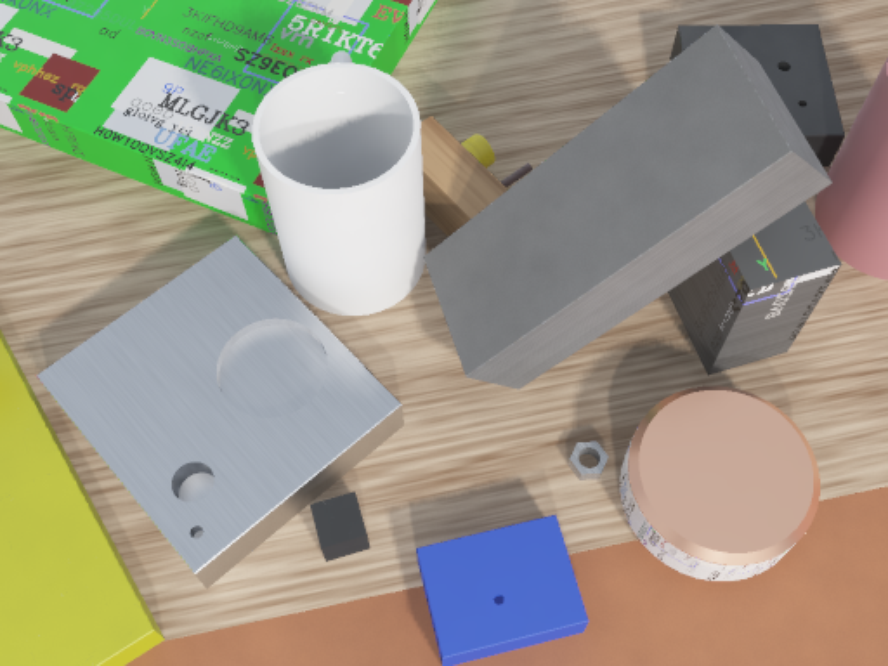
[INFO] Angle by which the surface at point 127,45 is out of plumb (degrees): 90
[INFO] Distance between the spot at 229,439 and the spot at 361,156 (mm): 162
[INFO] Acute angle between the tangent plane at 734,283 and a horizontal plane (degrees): 89
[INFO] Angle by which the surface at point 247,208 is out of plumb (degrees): 0
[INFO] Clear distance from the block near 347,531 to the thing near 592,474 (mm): 101
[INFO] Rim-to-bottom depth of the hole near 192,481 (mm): 14
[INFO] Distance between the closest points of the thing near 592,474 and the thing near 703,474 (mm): 7
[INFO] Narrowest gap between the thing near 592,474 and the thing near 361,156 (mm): 120
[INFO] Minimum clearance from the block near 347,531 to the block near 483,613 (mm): 23
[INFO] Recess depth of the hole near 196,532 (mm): 7
